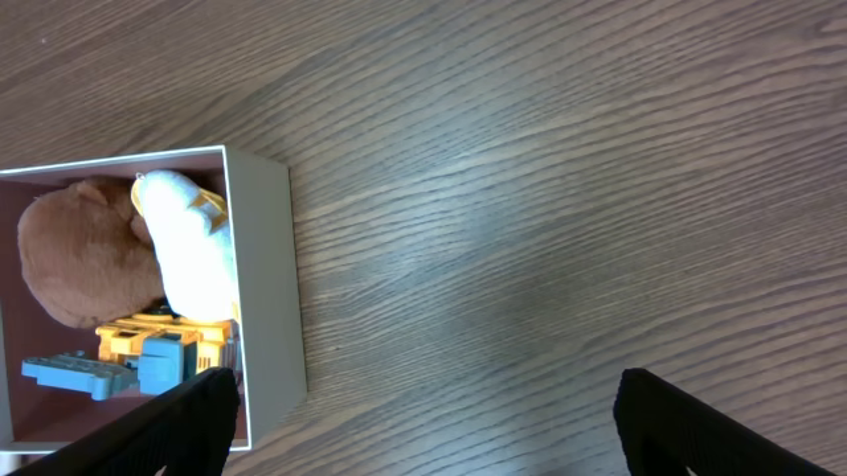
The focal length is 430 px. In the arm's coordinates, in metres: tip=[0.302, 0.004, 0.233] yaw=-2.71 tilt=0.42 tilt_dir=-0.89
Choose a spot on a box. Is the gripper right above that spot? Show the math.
Box: pixel (48, 415)
Where the gripper would land: (455, 273)
Gap right in the image ≈ -0.302 m
Gap up in the image ≈ -0.108 m
Image right, in the arm's axes = (cos(yaw), sin(yaw)) = (cos(-2.71), sin(-2.71)) = (-0.908, -0.418)
Image up, in the arm's axes = (-sin(yaw), cos(yaw)) = (0.418, -0.908)
Move = gap right × image right + gap up × image up = -0.302 × (-0.908, -0.418) + (-0.108) × (0.418, -0.908) = (0.229, 0.224) m
New position = tip + move = (0.302, 0.004) + (0.229, 0.224) = (0.531, 0.228) m
Distance to move = √(0.229² + 0.224²) = 0.320 m
Lined up (within 0.02 m)? 0.320 ≥ 0.02, so no
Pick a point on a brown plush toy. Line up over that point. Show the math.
Brown plush toy: pixel (93, 277)
Where the gripper would land: (455, 273)
Gap right in the image ≈ -0.249 m
Gap up in the image ≈ 0.000 m
Image right, in the arm's axes = (cos(yaw), sin(yaw)) = (cos(-2.71), sin(-2.71)) = (-0.908, -0.418)
Image up, in the arm's axes = (-sin(yaw), cos(yaw)) = (0.418, -0.908)
Move = gap right × image right + gap up × image up = -0.249 × (-0.908, -0.418) + 0.000 × (0.418, -0.908) = (0.226, 0.104) m
New position = tip + move = (0.302, 0.004) + (0.226, 0.104) = (0.528, 0.108) m
Distance to move = √(0.226² + 0.104²) = 0.249 m
Already lined up (within 0.02 m)? 0.249 ≥ 0.02, so no
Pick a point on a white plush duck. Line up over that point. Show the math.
White plush duck: pixel (180, 209)
Where the gripper would land: (455, 273)
Gap right in the image ≈ -0.190 m
Gap up in the image ≈ 0.048 m
Image right, in the arm's axes = (cos(yaw), sin(yaw)) = (cos(-2.71), sin(-2.71)) = (-0.908, -0.418)
Image up, in the arm's axes = (-sin(yaw), cos(yaw)) = (0.418, -0.908)
Move = gap right × image right + gap up × image up = -0.190 × (-0.908, -0.418) + 0.048 × (0.418, -0.908) = (0.193, 0.036) m
New position = tip + move = (0.302, 0.004) + (0.193, 0.036) = (0.495, 0.040) m
Distance to move = √(0.193² + 0.036²) = 0.196 m
Already lined up (within 0.02 m)? 0.196 ≥ 0.02, so no
